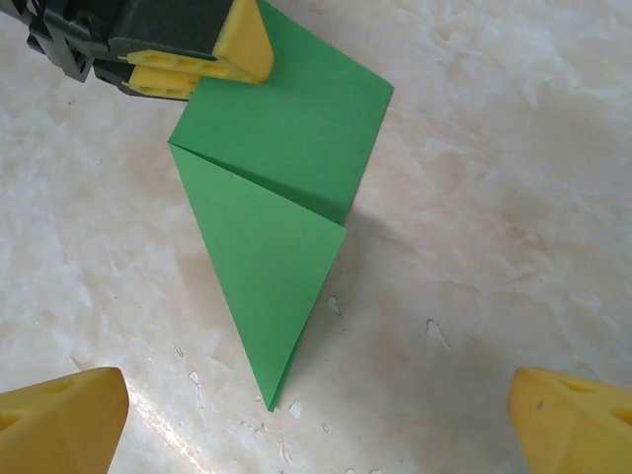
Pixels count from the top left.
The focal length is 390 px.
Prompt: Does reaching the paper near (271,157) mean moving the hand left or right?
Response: Left

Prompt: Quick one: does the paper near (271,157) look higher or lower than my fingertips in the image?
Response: Higher

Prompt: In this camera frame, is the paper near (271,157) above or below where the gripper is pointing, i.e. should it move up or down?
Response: Up

